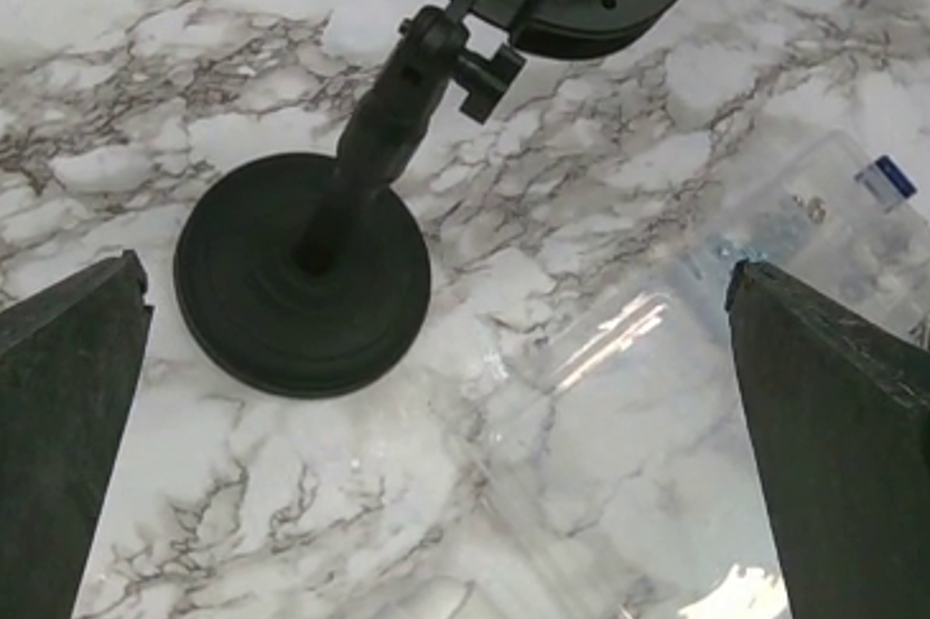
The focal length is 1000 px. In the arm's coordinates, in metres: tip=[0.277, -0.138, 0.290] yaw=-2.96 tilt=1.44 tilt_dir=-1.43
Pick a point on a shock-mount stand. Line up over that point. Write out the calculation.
Shock-mount stand: pixel (304, 266)
Going straight down, the gripper lands at: (218, 582)
Error right in the picture ≈ 0.016 m
Error up in the picture ≈ 0.121 m
Picture right, in the arm's axes = (cos(yaw), sin(yaw)) = (cos(-2.96), sin(-2.96)) = (-0.984, -0.181)
Picture up, in the arm's axes = (-sin(yaw), cos(yaw)) = (0.181, -0.984)
Move = error right × picture right + error up × picture up = 0.016 × (-0.984, -0.181) + 0.121 × (0.181, -0.984) = (0.006, -0.122) m
Goal = tip + move = (0.277, -0.138) + (0.006, -0.122) = (0.283, -0.260) m
Length of the move = √(0.006² + (-0.122)²) = 0.122 m
Lined up before the move (within 0.02 m)? 0.122 ≥ 0.02, so no
